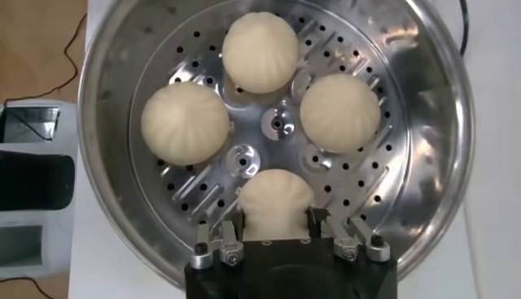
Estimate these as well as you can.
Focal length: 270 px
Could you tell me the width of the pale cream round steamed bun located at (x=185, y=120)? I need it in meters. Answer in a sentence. Measured across, the pale cream round steamed bun located at (x=185, y=120) comes to 0.074 meters.
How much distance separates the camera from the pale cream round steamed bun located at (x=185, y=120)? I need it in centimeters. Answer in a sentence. In this image, the depth of the pale cream round steamed bun located at (x=185, y=120) is roughly 21.9 centimeters.
